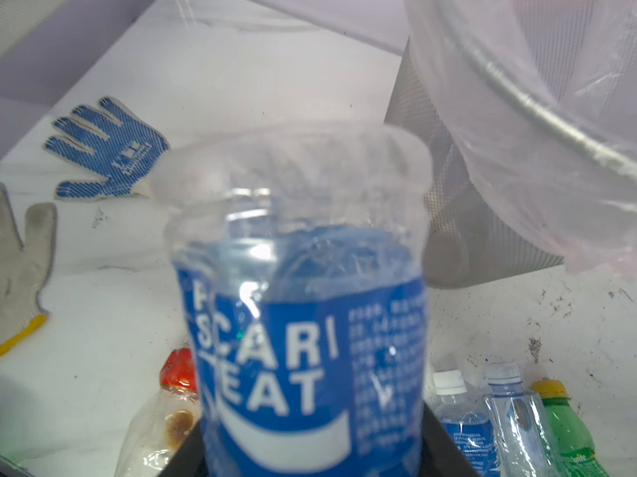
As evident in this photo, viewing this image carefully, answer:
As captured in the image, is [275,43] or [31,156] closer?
[31,156]

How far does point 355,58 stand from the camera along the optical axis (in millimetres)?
513

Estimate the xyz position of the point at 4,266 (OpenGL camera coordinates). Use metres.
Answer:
(-0.384, -0.032, -0.353)

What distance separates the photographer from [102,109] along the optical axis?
43.9cm

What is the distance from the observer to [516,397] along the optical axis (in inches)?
12.17

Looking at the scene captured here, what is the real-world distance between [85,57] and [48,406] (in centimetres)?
49.3

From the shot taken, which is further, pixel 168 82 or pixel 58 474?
pixel 168 82

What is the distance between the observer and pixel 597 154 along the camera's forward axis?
0.120 m

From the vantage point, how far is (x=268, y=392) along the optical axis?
5.1 cm

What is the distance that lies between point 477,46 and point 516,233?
0.117 meters

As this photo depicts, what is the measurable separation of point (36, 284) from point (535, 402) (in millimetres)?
573

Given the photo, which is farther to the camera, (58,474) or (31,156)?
(31,156)

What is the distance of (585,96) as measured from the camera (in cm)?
29.0

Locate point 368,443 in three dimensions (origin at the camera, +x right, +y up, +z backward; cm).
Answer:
(0.9, -3.5, -5.5)

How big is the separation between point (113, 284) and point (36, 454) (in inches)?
6.60

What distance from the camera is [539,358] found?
14.52 inches

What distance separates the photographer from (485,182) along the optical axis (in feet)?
0.567
